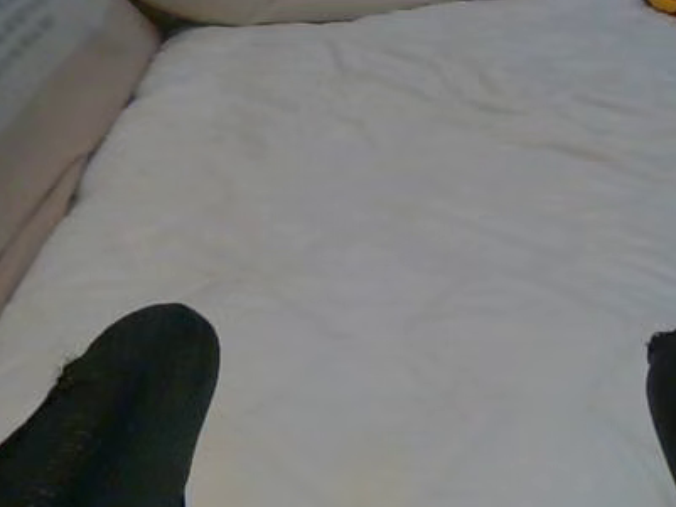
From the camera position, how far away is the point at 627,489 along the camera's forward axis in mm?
306

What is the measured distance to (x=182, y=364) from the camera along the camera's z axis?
89 millimetres

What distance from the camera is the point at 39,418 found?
0.233 ft

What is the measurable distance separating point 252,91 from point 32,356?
1.564 ft

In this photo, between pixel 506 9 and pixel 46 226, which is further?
pixel 506 9

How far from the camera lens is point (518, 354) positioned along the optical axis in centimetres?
39.4

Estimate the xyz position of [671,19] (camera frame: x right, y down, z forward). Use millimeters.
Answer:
(441, -309, 905)

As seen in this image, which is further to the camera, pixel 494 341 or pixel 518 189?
pixel 518 189

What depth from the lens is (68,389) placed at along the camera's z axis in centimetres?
7.6

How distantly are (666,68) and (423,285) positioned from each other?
50.3 cm

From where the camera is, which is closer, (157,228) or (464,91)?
(157,228)

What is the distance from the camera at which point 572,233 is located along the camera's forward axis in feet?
1.652

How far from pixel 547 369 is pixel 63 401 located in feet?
1.129

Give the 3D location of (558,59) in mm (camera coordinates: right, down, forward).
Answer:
(265, -231, 828)

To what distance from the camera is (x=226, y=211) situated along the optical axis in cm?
58.6

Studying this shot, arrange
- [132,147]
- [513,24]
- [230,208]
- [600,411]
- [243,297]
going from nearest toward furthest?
[600,411] < [243,297] < [230,208] < [132,147] < [513,24]

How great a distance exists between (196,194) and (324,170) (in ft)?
0.378

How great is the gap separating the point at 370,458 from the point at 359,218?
252mm

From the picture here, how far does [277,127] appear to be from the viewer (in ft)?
2.416

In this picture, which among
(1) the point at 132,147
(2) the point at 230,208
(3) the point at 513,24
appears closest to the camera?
(2) the point at 230,208

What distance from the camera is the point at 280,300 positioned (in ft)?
1.523

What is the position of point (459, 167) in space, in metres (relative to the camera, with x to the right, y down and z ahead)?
(0.108, -0.075, 0.614)

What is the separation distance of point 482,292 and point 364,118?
332 mm
